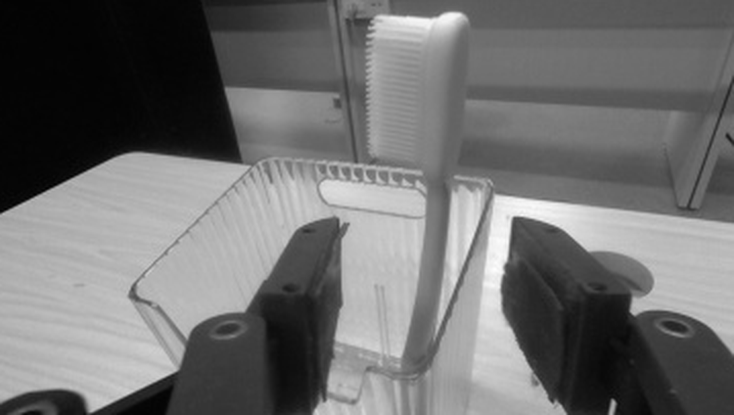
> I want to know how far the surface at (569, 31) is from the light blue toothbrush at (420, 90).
about 140.4 centimeters
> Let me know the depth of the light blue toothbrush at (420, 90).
about 8.5 centimeters
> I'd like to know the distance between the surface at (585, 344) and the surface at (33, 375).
about 31.6 centimeters
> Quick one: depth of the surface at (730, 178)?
about 147.4 centimeters
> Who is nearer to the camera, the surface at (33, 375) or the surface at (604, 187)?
the surface at (33, 375)
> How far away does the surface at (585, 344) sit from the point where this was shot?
about 6.9 centimeters
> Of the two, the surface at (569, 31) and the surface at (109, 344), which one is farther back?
the surface at (569, 31)
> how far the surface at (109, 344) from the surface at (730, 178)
about 186.2 centimeters
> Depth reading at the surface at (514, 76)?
about 141.1 centimeters
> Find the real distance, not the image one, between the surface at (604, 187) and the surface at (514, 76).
about 52.9 centimeters
